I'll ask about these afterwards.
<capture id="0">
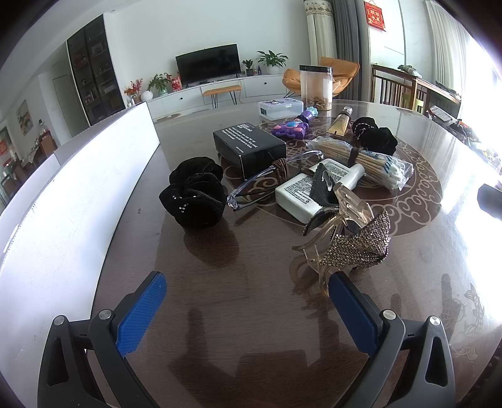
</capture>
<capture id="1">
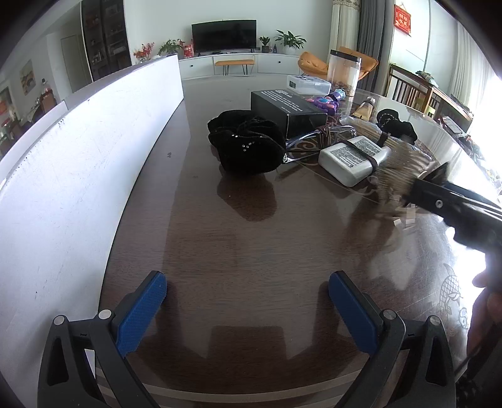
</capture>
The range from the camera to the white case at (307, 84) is 31.7 centimetres.
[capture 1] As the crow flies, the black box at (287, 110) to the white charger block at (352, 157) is 8.6 centimetres.
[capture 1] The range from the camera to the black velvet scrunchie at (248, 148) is 12.8 centimetres.
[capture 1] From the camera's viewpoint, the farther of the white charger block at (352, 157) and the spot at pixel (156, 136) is the spot at pixel (156, 136).
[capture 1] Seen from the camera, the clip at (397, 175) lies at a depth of 10.5 centimetres.
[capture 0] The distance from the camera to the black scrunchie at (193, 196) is 13.7 centimetres.
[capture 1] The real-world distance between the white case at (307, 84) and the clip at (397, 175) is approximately 32.6 centimetres.
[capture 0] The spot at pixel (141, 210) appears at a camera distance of 20.9 centimetres.
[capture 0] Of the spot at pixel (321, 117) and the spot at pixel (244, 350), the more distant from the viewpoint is the spot at pixel (321, 117).
